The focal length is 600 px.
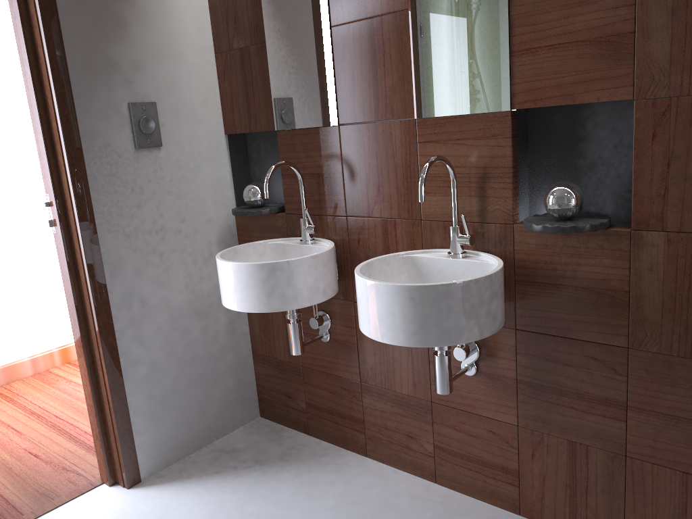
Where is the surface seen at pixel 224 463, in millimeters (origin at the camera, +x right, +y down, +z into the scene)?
(-486, 812, 2387)

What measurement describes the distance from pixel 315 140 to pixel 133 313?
93 centimetres

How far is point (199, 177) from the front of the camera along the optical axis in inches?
94.2

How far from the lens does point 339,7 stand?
1947mm

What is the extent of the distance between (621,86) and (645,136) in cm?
13

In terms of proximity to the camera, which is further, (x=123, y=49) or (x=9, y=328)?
(x=9, y=328)

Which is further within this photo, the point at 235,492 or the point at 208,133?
the point at 208,133

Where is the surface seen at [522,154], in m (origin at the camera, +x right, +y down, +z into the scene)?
(0.51, -0.30, 1.74)

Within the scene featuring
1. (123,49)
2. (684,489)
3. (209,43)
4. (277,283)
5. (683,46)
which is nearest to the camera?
(683,46)

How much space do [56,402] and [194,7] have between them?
2.08 meters

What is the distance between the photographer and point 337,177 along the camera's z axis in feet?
6.95

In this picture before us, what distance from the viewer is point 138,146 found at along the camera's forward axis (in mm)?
2172

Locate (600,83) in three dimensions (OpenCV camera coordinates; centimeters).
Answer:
(63, -44, 149)

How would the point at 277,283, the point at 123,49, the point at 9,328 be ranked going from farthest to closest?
the point at 9,328, the point at 123,49, the point at 277,283

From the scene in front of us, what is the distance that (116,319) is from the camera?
2.17 metres

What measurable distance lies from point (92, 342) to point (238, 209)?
0.73 metres

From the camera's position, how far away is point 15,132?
333 cm

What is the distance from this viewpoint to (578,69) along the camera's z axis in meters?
1.51

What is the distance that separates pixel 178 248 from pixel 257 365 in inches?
26.3

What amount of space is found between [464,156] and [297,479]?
133cm

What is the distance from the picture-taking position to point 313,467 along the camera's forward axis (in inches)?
90.8

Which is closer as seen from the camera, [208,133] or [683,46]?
[683,46]

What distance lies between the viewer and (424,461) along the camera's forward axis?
2143 mm
